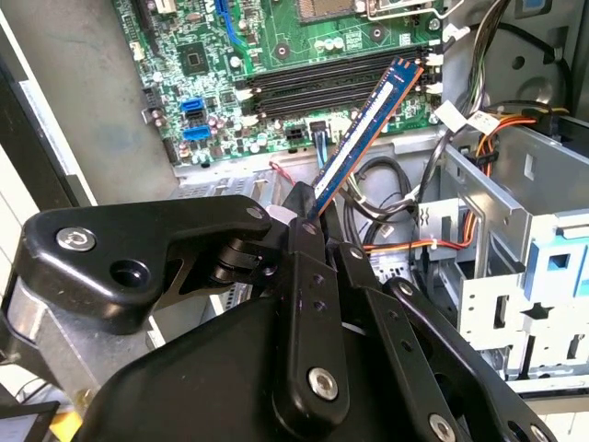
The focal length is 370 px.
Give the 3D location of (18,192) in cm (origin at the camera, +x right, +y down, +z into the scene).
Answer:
(-13.6, -1.4, 17.9)

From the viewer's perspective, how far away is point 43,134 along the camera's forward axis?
6.67 inches

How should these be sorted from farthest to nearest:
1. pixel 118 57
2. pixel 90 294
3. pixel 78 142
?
pixel 118 57
pixel 78 142
pixel 90 294

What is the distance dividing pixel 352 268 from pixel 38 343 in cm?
8.5

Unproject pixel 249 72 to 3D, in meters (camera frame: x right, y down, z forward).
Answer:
(-0.036, -0.121, 0.297)

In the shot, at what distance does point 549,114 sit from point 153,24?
0.991 feet

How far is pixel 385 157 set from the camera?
33.6 centimetres

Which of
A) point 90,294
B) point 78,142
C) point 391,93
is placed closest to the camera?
point 90,294

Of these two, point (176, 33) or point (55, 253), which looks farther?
point (176, 33)

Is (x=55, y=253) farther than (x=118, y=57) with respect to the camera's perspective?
No

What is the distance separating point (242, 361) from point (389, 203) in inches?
12.20

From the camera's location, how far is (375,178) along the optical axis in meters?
0.353

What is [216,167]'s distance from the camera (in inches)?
13.61

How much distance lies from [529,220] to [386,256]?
20.3 centimetres

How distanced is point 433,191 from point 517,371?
0.166 meters

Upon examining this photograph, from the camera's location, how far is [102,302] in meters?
0.063

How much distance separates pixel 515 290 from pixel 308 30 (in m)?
0.235

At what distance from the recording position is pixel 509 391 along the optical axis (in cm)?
8.8

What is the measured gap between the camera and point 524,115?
0.903 ft

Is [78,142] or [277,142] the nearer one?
[78,142]

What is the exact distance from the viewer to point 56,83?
20.9cm

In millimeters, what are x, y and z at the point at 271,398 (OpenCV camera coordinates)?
(-4, 32, 64)

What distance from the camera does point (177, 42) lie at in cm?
28.8
